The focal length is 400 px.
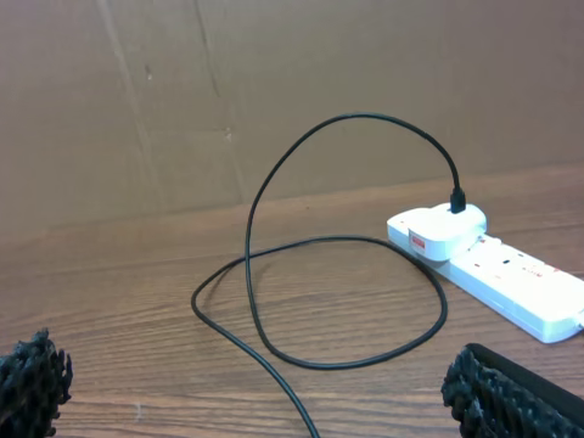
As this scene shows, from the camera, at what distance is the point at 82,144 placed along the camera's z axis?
2.092 ft

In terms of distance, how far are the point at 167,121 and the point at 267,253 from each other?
27.9 cm

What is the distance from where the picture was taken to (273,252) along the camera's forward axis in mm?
498

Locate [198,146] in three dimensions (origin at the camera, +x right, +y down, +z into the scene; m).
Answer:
(-0.149, -0.116, 0.622)

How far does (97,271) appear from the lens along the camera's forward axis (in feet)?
1.740

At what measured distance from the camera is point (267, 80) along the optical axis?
0.570 metres

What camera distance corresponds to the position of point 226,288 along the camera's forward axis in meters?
0.443

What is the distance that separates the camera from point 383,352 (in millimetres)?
328

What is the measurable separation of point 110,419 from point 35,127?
533 millimetres

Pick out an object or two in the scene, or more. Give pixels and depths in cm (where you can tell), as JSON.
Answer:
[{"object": "white plug", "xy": [434, 231], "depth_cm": 38.1}, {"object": "cable", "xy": [291, 391]}]

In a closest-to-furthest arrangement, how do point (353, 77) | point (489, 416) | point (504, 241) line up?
point (489, 416), point (504, 241), point (353, 77)

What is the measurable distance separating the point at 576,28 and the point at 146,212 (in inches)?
26.53

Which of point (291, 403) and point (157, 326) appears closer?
point (291, 403)

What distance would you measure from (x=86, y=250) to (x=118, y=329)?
0.243 meters

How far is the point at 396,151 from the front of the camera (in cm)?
59.8

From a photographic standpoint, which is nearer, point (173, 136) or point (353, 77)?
point (353, 77)

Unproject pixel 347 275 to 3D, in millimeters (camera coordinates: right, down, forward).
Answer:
(58, 60, 428)

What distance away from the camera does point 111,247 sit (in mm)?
592
